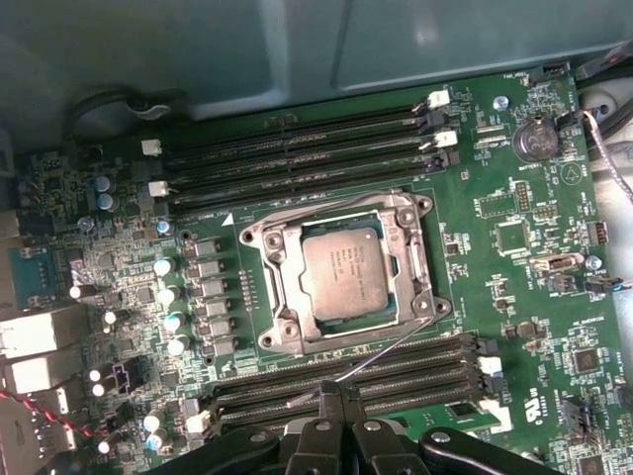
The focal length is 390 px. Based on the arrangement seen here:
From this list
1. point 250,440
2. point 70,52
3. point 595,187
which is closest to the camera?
point 250,440

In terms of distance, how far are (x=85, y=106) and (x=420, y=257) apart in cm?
16.7

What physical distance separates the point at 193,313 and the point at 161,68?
11.7 centimetres

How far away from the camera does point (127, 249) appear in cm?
20.3

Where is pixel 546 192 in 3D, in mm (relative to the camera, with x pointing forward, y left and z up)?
(212, -125, 27)

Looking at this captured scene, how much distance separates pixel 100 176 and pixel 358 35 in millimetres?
141

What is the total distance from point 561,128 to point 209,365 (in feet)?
0.748

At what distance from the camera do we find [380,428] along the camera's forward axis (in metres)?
0.109

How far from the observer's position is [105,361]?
0.662 ft

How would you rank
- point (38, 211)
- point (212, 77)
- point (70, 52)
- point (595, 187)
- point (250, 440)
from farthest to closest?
point (595, 187) > point (38, 211) > point (212, 77) > point (70, 52) > point (250, 440)

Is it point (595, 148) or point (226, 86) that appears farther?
point (595, 148)

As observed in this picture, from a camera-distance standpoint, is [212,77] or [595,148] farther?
[595,148]

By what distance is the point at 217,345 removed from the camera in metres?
0.197

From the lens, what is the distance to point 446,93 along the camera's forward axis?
0.625 feet

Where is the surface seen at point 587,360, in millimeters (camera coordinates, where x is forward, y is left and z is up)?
(212, -148, -65)

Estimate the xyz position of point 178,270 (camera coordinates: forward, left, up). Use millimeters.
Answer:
(203, 72, -15)

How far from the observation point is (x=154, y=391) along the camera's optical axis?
203mm

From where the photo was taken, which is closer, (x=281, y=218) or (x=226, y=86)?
(x=226, y=86)

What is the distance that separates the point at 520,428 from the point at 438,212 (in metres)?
0.126

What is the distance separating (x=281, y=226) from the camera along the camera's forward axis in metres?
0.203

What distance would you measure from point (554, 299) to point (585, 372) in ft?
0.145

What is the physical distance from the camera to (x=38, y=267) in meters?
0.196

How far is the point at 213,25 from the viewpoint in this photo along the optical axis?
0.430ft
